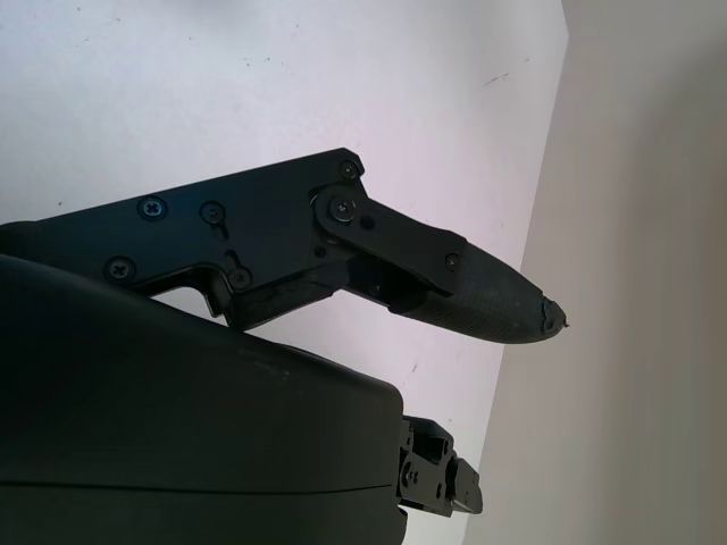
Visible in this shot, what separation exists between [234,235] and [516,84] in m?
0.554

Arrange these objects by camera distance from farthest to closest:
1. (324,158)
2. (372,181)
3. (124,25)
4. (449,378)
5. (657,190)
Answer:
1. (657,190)
2. (449,378)
3. (372,181)
4. (124,25)
5. (324,158)

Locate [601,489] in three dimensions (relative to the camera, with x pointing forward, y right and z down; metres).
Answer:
(0.496, 0.256, 0.243)

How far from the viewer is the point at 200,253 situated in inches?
2.88

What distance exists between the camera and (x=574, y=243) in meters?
0.600

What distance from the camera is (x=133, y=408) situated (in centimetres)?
5.6

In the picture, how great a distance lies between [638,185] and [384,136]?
1.472ft

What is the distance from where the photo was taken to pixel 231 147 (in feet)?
0.709

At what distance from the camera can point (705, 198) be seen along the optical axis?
56.4 centimetres

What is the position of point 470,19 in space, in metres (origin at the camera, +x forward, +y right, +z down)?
(0.436, 0.096, -0.250)

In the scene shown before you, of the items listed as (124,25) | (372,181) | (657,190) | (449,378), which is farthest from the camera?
(657,190)

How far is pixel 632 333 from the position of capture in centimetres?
53.9

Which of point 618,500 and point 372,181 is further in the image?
point 618,500

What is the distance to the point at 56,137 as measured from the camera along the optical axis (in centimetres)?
15.7

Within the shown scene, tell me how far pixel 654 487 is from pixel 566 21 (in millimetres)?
697

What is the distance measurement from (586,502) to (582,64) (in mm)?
623

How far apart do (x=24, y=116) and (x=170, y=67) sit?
0.063 m

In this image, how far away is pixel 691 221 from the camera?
560 millimetres

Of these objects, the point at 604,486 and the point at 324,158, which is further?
the point at 604,486

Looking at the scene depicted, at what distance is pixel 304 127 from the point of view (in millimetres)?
257

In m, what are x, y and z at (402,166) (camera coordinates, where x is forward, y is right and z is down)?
(0.343, 0.023, -0.082)

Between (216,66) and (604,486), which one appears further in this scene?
(604,486)

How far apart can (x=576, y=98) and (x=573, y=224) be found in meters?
0.214
